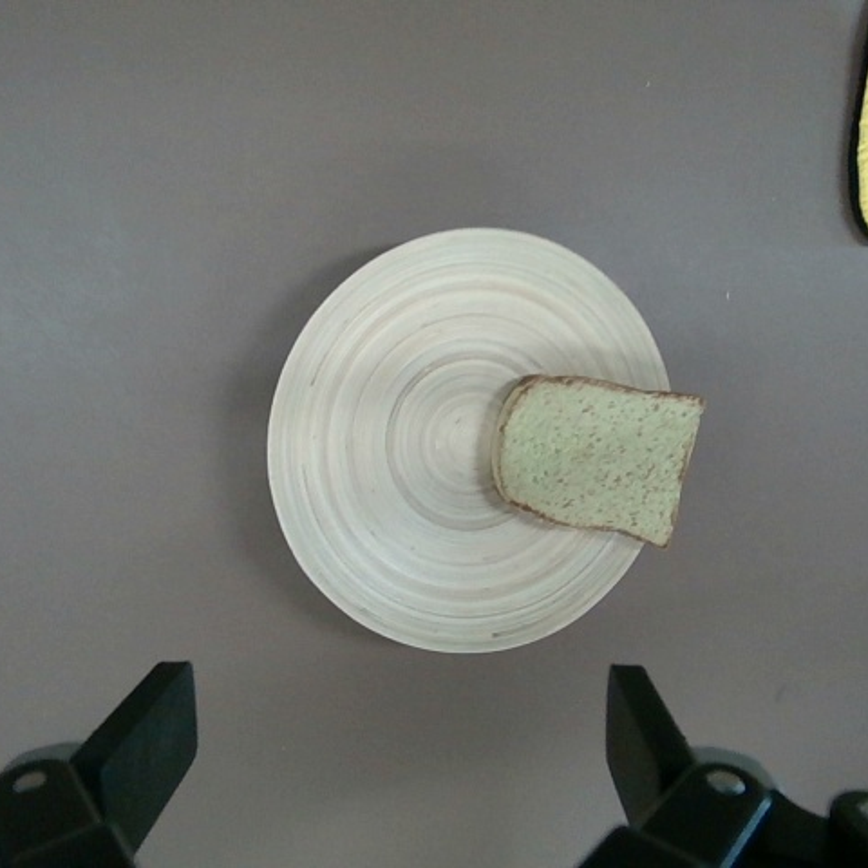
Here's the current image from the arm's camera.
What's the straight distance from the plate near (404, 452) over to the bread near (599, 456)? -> Approximately 14.2 centimeters.
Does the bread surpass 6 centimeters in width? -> Yes.
